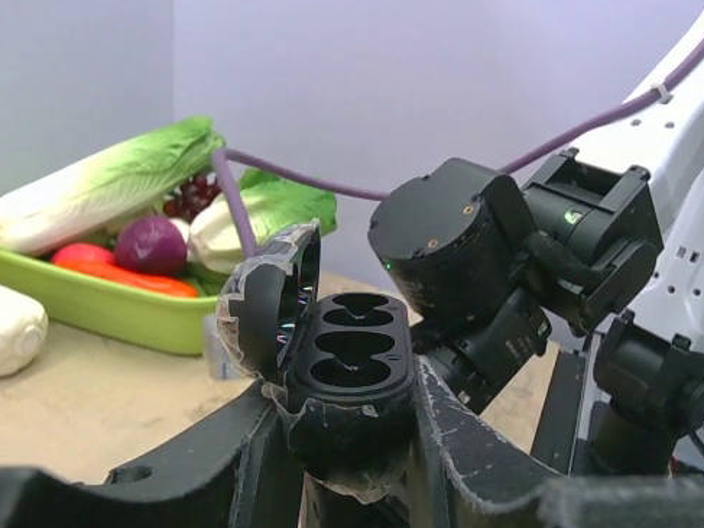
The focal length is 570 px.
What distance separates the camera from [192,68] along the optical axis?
923 mm

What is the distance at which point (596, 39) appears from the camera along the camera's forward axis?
2.168 feet

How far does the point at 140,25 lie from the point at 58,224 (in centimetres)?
38.1

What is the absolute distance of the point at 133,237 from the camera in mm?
617

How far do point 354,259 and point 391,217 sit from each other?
621 millimetres

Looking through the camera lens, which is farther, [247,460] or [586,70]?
[586,70]

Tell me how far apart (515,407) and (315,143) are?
1.604 ft

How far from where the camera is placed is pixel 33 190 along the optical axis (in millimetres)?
630

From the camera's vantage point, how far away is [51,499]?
3.6 cm

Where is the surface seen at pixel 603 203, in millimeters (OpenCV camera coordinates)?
(132, -32, 288)

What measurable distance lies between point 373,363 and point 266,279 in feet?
0.092

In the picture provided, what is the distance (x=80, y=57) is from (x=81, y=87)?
0.128ft

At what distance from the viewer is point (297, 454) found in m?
0.106

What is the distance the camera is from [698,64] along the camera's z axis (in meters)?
0.323

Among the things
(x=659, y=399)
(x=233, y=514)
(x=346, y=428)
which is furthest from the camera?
(x=659, y=399)

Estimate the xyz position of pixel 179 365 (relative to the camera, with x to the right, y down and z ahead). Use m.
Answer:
(-0.178, 0.105, 0.593)

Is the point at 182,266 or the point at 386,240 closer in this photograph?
the point at 386,240

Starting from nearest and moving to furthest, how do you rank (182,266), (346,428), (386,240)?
(346,428), (386,240), (182,266)

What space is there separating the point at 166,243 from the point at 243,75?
14.85 inches

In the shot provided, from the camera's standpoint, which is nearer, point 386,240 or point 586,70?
point 386,240

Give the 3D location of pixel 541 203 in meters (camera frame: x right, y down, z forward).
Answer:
(0.107, -0.034, 0.314)

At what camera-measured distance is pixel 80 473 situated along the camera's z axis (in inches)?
17.33

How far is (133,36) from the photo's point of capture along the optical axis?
84.5 cm
